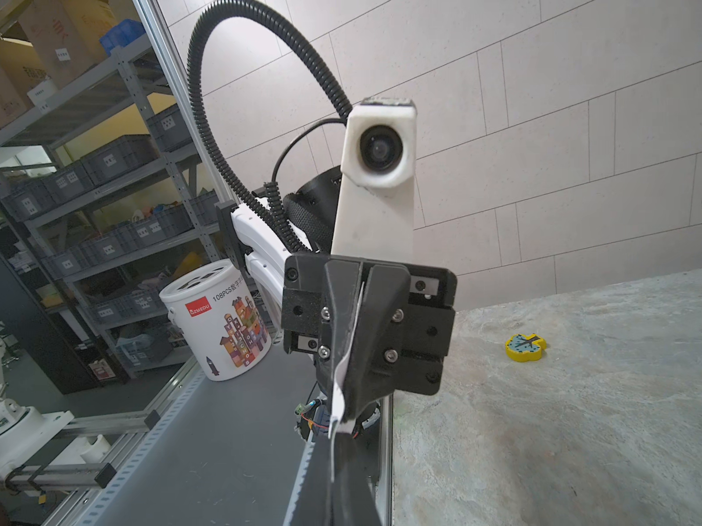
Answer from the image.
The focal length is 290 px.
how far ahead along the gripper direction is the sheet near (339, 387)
0.024 m
